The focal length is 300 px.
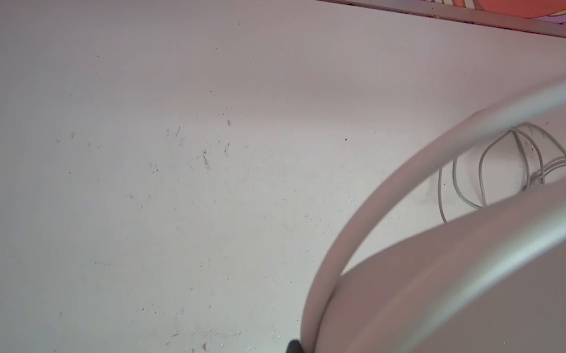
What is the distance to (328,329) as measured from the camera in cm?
8.2

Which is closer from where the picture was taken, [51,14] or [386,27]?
[51,14]

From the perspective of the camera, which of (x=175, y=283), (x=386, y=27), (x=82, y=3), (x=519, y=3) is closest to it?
(x=175, y=283)

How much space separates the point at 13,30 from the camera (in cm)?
35.2

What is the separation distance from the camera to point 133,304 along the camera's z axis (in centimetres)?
33.5

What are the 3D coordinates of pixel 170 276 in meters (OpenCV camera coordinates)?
(-0.124, 0.106, 0.343)

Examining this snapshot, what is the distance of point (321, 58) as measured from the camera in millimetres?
406

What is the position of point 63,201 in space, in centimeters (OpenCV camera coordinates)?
(-23.0, 2.6, 33.7)

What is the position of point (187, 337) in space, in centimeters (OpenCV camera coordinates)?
(-10.5, 16.9, 33.8)

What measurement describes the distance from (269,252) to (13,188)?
271 mm

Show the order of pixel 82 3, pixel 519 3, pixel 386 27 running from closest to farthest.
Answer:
pixel 82 3, pixel 386 27, pixel 519 3

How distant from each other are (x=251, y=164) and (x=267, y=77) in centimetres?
10.8

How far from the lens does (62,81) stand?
35.3 cm

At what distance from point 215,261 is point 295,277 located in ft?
0.318

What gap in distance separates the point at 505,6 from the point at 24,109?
68.3 centimetres

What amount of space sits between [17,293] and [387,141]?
1.468 feet

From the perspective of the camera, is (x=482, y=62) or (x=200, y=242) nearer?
(x=200, y=242)

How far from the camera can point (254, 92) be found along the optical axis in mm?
385

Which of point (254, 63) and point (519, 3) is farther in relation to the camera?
point (519, 3)

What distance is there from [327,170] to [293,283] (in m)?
0.141

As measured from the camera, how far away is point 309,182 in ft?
1.254

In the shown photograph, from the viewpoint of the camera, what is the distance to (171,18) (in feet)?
1.249

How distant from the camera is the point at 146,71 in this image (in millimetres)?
368
